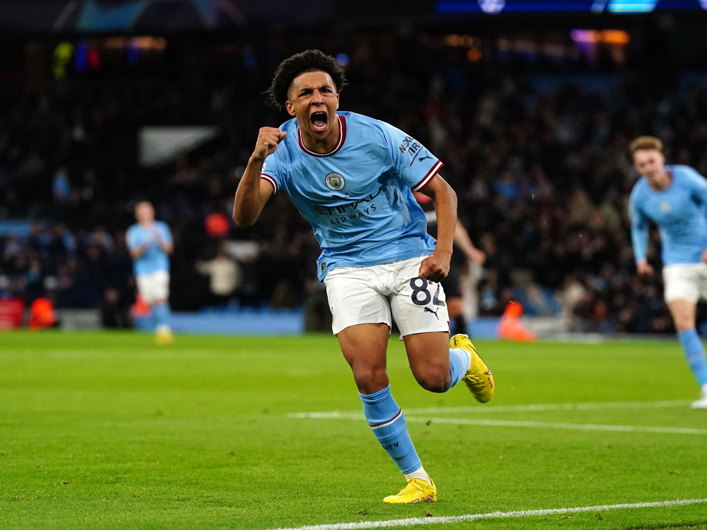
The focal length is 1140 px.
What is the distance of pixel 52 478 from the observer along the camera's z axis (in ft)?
20.5

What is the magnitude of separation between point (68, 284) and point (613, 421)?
2153cm

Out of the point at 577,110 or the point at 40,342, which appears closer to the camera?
the point at 40,342

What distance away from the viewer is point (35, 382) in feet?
41.5

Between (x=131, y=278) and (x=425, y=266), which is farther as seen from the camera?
(x=131, y=278)

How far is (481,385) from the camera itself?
21.7ft

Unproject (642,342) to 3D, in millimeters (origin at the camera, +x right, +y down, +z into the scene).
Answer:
(5805, 1554, 23027)

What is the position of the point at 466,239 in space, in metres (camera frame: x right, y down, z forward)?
(1.38, -0.31, 13.98)

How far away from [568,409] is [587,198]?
1810 centimetres

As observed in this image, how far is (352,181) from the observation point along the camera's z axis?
5914 millimetres

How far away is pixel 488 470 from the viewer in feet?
22.4

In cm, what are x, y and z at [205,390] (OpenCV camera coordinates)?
(-157, 133, 1209)

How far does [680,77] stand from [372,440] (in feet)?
92.9

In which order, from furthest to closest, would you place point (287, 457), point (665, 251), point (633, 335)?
1. point (633, 335)
2. point (665, 251)
3. point (287, 457)

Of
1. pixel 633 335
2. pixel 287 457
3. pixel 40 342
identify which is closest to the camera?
pixel 287 457

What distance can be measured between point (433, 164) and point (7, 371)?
9641 mm

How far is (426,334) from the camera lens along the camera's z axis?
5857mm

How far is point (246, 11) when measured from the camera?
28.5 meters

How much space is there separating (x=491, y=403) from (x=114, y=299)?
1816cm

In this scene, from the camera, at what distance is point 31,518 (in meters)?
5.04

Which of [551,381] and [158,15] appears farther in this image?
[158,15]

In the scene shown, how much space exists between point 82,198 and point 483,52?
44.8 feet

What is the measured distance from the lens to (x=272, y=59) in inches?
1523
